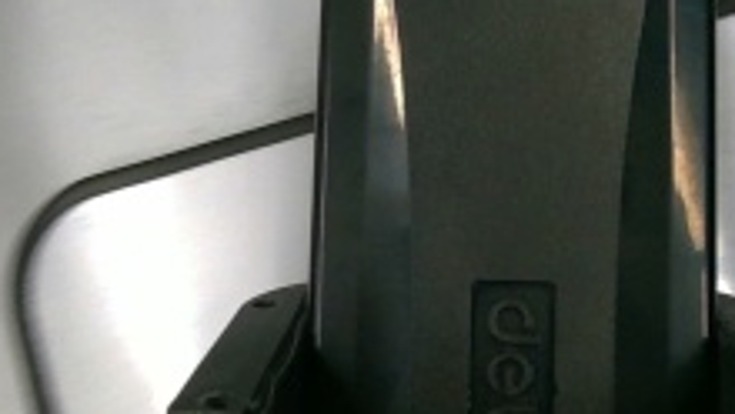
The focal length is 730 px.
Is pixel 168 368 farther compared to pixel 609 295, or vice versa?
pixel 168 368

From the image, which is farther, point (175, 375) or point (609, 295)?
point (175, 375)

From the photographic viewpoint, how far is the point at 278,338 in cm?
7.7

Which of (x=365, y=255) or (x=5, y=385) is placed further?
(x=5, y=385)

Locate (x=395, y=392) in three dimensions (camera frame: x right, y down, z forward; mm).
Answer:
(3, 20, 75)

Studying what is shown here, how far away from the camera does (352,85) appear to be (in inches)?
3.21

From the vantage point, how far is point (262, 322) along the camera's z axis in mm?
82

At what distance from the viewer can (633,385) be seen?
0.240 feet

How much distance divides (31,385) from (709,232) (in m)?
0.10

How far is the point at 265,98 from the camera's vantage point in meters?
0.13

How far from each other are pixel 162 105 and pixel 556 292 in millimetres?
79

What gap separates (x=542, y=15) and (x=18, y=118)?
9.2 cm

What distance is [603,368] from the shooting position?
0.242ft

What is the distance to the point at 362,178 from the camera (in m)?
0.08

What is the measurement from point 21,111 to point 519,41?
0.294ft

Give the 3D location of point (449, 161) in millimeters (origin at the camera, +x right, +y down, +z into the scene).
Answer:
(9, -5, 79)

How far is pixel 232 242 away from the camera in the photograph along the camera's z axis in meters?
0.12
